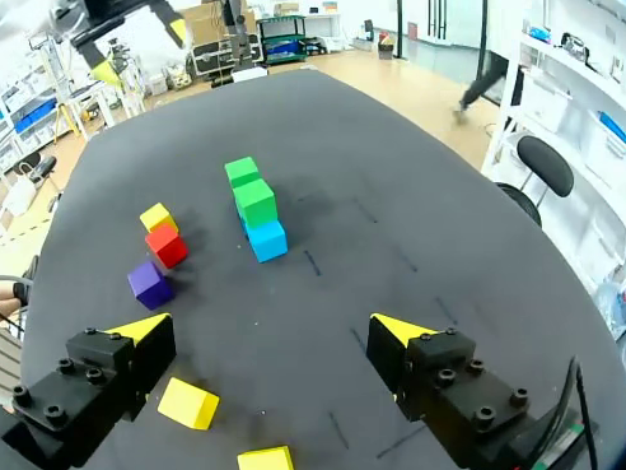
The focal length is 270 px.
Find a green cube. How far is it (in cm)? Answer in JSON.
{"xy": [253, 198], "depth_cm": 23.4}
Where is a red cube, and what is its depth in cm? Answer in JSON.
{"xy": [163, 240], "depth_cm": 25.2}
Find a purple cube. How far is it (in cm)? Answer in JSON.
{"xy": [152, 291], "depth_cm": 21.9}
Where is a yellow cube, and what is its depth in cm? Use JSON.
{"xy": [186, 404], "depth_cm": 14.4}
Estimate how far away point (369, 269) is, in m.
0.239
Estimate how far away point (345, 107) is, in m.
0.477
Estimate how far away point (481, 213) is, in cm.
26.4
